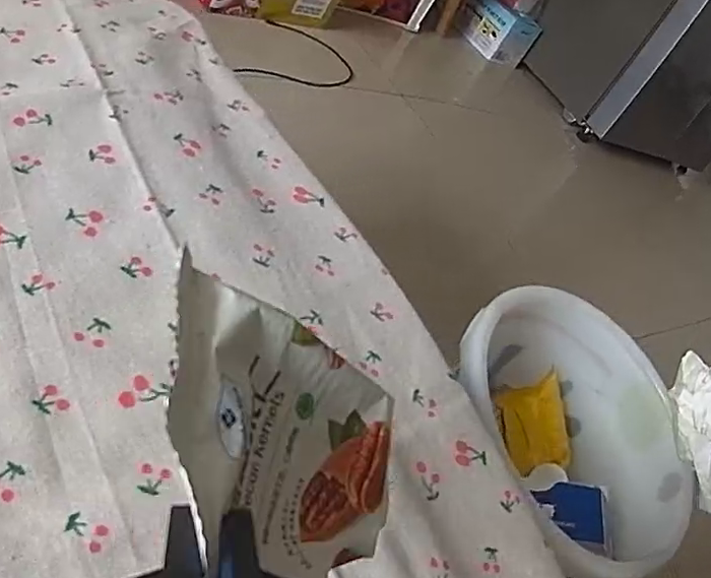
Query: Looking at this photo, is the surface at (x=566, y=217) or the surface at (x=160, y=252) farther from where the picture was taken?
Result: The surface at (x=566, y=217)
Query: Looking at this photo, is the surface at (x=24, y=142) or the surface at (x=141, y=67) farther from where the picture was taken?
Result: The surface at (x=141, y=67)
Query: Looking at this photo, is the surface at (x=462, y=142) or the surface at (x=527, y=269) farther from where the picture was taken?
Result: The surface at (x=462, y=142)
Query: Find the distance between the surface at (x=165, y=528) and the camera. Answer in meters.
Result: 0.178 m
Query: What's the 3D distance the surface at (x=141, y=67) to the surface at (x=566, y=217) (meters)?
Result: 1.062 m
